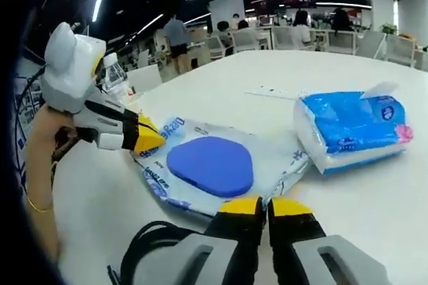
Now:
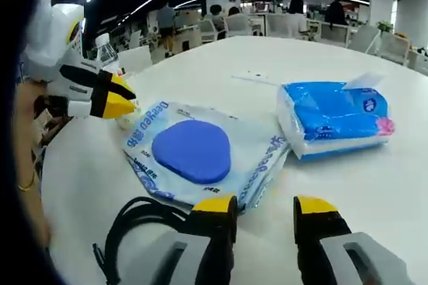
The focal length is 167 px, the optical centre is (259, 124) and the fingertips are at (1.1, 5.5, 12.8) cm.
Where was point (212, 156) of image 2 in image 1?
[233, 172]
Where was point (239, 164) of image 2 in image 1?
[262, 179]
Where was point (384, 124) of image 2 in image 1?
[403, 131]
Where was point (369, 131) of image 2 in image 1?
[389, 139]
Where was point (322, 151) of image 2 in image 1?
[345, 164]
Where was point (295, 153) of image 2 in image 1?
[318, 168]
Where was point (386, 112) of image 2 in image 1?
[404, 119]
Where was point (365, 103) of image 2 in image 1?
[383, 111]
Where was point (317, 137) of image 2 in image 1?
[340, 150]
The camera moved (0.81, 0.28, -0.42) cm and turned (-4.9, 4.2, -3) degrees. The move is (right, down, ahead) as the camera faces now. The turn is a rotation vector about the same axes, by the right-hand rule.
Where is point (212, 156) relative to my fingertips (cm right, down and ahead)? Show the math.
Same point in image 1: (233, 172)
Lens distortion: small
With the camera's turn undone = (233, 172) rotated by (4.9, -4.2, 3) degrees = (219, 156)
Shift in x = 219 - 212 = 7 px, too small to triangulate
Depth by eye ≈ 16.7 cm
Right of the camera ≈ -5.0 cm
Down from the camera ≈ 3.4 cm
From the fingertips = (right, down, depth) - fingertips = (-5.0, 3.4, 16.7) - (1.1, 5.5, 12.8) = (-6.1, -2.1, 3.9) cm
Would the fingertips close on that exact spot? no
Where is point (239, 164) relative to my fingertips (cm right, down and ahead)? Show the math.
Same point in image 1: (262, 179)
Lens distortion: small
With the camera's turn undone = (262, 179) rotated by (4.9, -4.2, 3) degrees = (247, 163)
Shift in x = 247 - 239 = 8 px, too small to triangulate
Depth by eye ≈ 16.7 cm
Right of the camera ≈ -2.1 cm
Down from the camera ≈ 4.2 cm
From the fingertips = (right, down, depth) - fingertips = (-2.1, 4.2, 16.7) - (1.1, 5.5, 12.8) = (-3.2, -1.3, 3.9) cm
Would the fingertips close on that exact spot? no
